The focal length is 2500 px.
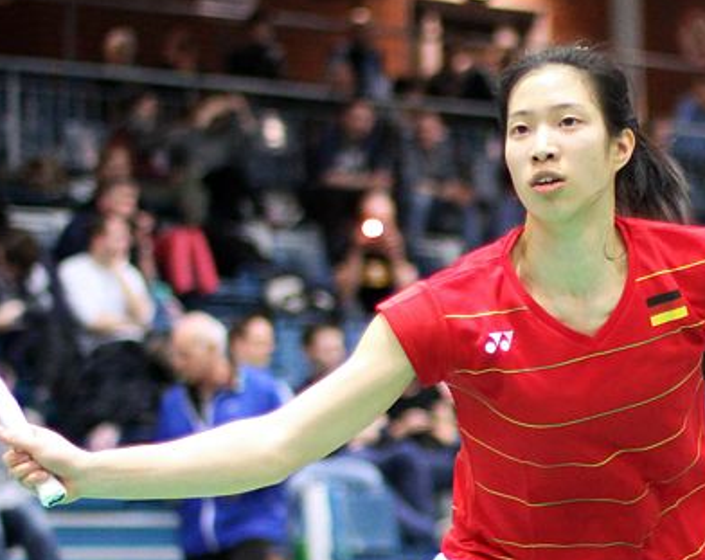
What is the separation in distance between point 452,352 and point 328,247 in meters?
12.8

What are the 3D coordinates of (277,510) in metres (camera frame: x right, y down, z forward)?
(-0.37, 1.13, 12.31)

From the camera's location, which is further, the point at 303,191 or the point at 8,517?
the point at 303,191

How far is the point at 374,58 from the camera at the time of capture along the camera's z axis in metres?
19.6

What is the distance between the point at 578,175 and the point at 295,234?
43.4ft

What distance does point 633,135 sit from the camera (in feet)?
16.4

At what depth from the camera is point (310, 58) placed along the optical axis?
25430mm

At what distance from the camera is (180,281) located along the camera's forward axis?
624 inches

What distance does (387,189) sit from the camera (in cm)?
1738

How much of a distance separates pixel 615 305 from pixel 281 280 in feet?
39.4

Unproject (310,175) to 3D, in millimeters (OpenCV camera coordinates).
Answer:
(-301, -744, 17888)

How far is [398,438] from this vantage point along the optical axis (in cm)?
1507

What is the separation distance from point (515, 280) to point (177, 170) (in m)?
12.1

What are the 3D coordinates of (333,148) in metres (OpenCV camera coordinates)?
(-0.13, -0.93, 17.73)

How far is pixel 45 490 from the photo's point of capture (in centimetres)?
405

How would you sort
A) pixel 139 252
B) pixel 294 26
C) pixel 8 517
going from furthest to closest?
pixel 294 26 > pixel 139 252 > pixel 8 517

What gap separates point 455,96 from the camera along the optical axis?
20267mm

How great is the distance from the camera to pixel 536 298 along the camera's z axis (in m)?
4.73

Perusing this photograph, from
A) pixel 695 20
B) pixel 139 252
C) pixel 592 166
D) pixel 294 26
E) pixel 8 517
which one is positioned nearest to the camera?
pixel 592 166

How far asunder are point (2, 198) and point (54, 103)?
2111mm

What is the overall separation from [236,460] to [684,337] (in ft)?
3.08

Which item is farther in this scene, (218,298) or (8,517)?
(218,298)

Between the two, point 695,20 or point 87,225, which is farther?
point 695,20
